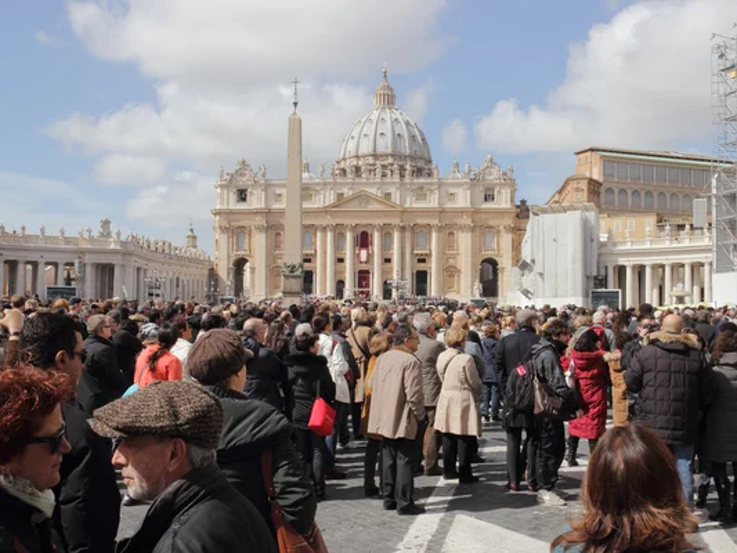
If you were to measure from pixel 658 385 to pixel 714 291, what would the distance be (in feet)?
93.7

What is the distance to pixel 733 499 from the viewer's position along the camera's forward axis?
6.74 metres

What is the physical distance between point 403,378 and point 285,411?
1.22 m

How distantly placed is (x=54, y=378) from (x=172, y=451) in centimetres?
50

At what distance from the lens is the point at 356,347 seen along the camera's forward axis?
1037 centimetres

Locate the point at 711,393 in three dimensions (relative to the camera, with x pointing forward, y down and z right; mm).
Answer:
(6740, 1015, 2979)

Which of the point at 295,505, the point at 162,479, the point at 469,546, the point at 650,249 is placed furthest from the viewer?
the point at 650,249

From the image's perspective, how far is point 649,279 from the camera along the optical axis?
55700 millimetres

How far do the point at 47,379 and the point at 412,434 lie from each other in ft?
15.9

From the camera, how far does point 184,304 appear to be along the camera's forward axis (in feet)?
45.2

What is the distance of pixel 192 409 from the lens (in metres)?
2.41

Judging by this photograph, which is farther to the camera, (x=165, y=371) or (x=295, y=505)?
(x=165, y=371)

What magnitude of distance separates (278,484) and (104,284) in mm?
67751

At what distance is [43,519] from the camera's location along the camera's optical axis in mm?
2408

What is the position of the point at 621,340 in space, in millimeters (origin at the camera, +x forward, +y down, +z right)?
(9216, 763, 3000)

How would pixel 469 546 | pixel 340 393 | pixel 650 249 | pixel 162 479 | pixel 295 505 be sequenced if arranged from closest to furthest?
pixel 162 479 < pixel 295 505 < pixel 469 546 < pixel 340 393 < pixel 650 249

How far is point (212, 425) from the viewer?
2.46 m

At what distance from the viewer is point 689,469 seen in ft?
21.8

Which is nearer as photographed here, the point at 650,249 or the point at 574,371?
the point at 574,371

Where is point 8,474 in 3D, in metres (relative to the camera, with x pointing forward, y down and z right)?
(2.32, 0.58, -1.06)

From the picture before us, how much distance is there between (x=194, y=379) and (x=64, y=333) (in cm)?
72

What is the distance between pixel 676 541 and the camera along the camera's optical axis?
7.20 feet
